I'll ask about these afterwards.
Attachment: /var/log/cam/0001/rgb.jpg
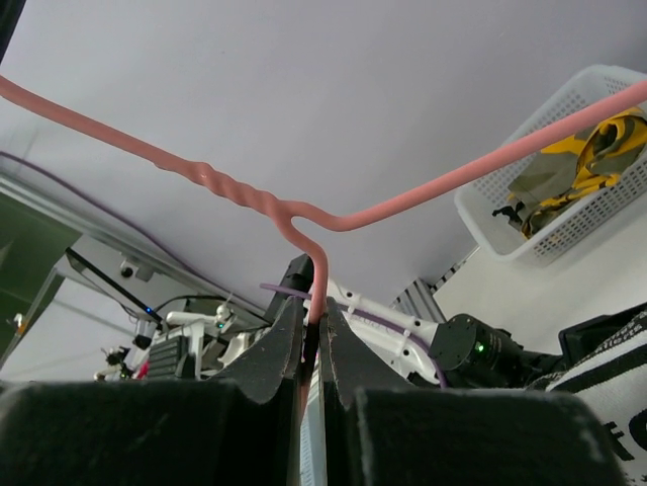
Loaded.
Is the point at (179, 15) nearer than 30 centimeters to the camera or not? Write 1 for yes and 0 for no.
0
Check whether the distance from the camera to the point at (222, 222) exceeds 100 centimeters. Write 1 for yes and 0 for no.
0
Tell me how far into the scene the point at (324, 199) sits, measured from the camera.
85.5 centimeters
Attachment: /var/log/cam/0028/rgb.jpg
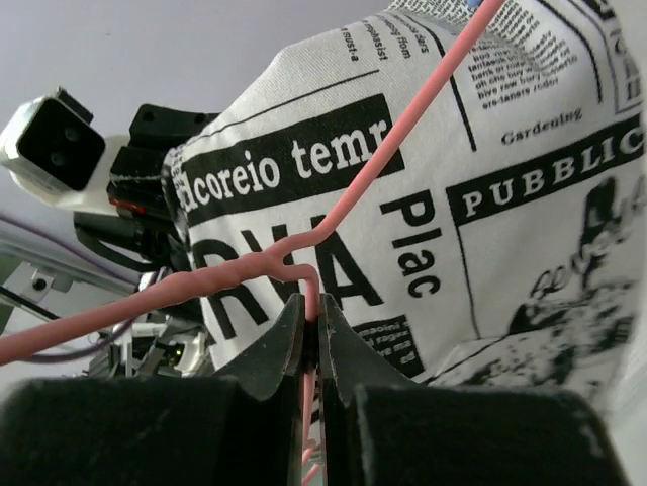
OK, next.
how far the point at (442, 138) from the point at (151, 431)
15.8 centimeters
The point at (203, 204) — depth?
20.2 centimeters
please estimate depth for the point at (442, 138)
16.4 centimeters
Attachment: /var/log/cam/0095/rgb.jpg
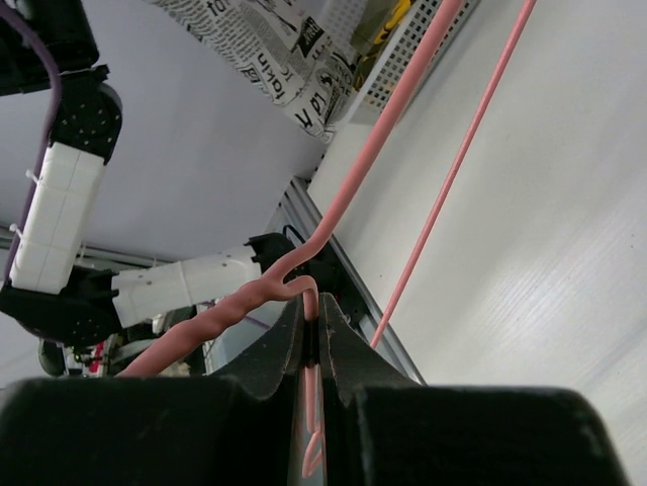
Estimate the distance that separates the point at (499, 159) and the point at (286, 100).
27.1 centimeters
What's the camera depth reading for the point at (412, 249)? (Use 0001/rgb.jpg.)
94.5 centimeters
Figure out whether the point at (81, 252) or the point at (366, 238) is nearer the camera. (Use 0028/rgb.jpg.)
the point at (366, 238)
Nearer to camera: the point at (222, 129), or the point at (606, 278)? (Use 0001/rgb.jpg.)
the point at (606, 278)
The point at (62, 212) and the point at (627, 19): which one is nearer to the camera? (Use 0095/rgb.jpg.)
the point at (627, 19)
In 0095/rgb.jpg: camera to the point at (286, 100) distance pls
51.0 centimeters
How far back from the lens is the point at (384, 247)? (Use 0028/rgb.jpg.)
18.5 centimeters
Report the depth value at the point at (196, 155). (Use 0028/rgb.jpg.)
19.3 centimeters
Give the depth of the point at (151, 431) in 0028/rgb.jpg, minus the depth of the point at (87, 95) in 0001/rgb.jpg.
-66.9 centimeters
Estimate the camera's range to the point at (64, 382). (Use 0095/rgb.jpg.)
3.5 centimeters
